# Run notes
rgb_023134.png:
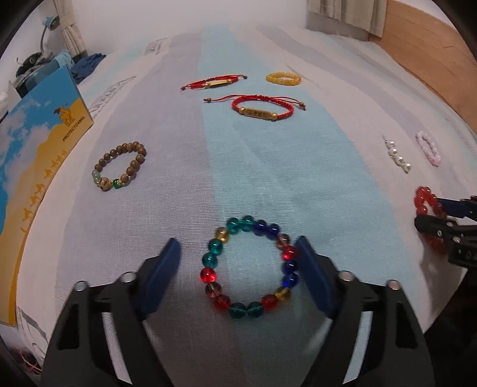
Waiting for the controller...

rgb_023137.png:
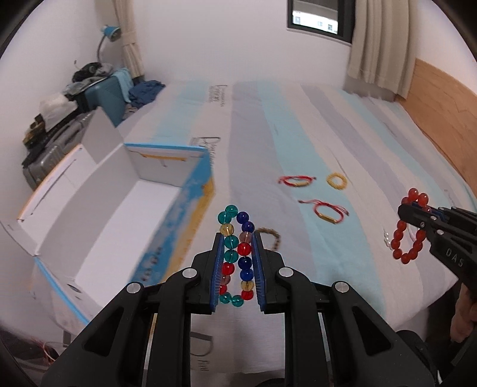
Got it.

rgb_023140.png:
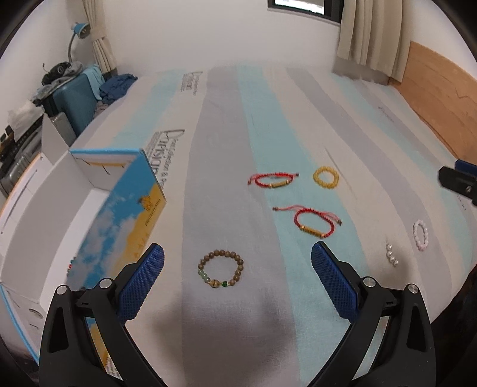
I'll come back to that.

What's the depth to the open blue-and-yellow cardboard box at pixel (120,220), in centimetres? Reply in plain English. Seen from the camera, the open blue-and-yellow cardboard box at pixel (120,220) lies at a depth of 19.5 centimetres.
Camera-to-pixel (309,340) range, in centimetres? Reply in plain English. The distance between the lens and pixel (309,340) is 17.5 centimetres.
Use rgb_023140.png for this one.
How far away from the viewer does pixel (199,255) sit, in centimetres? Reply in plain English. Judging by eye, pixel (199,255) is 25.5 centimetres from the camera.
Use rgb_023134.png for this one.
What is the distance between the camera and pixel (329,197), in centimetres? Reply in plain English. Looking through the camera, pixel (329,197) is about 12.9 centimetres away.
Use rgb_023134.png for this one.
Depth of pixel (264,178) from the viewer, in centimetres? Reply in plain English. The z-distance from the camera to pixel (264,178) is 13.9 centimetres.
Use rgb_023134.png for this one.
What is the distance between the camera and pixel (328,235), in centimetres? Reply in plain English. Pixel (328,235) is at a depth of 11.3 centimetres.
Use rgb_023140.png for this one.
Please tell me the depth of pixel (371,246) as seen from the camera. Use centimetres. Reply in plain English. The depth of pixel (371,246) is 25.4 centimetres.
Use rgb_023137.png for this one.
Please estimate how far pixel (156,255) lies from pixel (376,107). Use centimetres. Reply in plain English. The distance from pixel (156,255) to pixel (376,107) is 147.8 centimetres.
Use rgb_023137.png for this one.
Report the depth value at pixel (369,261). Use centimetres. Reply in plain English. The z-distance from the camera to pixel (369,261) is 29.0 centimetres.
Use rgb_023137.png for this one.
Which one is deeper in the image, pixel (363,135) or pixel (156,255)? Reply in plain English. Of pixel (156,255) and pixel (363,135), the more distant from the viewpoint is pixel (363,135).
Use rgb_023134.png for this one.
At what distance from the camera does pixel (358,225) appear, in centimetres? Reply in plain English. The camera sees pixel (358,225) at a depth of 11.5 centimetres.
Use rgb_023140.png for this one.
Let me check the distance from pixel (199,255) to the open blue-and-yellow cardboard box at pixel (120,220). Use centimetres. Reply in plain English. Straight-line distance, pixel (199,255) to the open blue-and-yellow cardboard box at pixel (120,220): 12.4 centimetres.
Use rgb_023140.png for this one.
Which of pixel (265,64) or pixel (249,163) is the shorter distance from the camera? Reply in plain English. Comparing pixel (265,64) with pixel (249,163), the nearer to the camera is pixel (249,163).
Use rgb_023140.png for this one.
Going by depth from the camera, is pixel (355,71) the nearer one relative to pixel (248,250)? no
